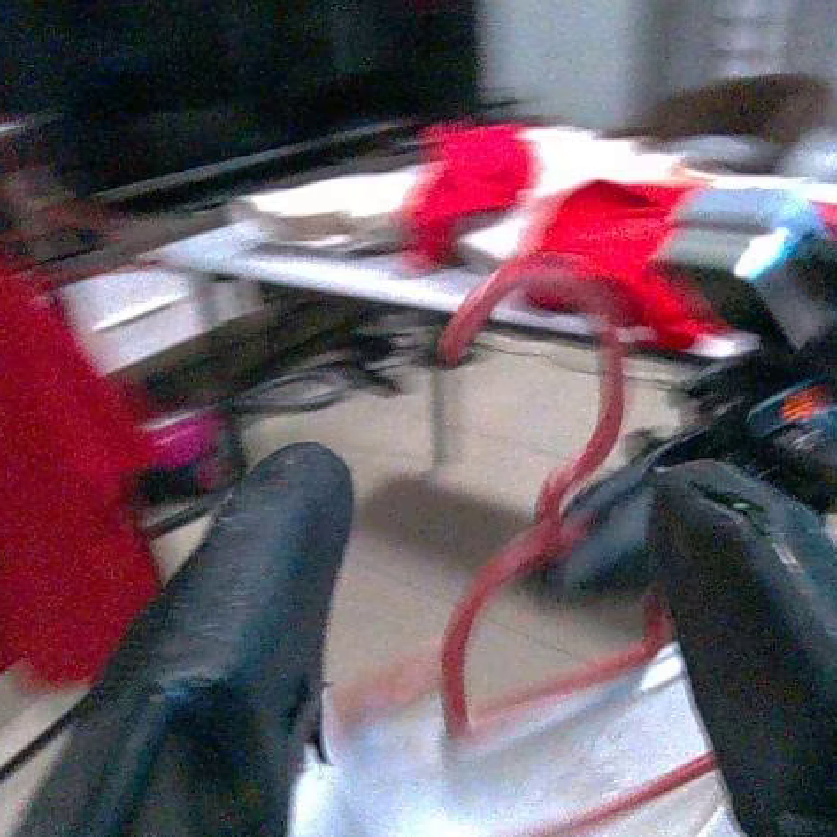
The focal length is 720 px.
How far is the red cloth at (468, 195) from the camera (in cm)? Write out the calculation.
Real span ≈ 12.3 cm
Endpoints: (411, 195), (517, 195)
Apparent span = 517 - 411 = 106 px
Distance = focal length × real span / apparent span = 720 × 12.3 / 106 = 83.5 cm
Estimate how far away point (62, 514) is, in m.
0.840
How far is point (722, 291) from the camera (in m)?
0.221
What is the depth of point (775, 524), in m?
0.076
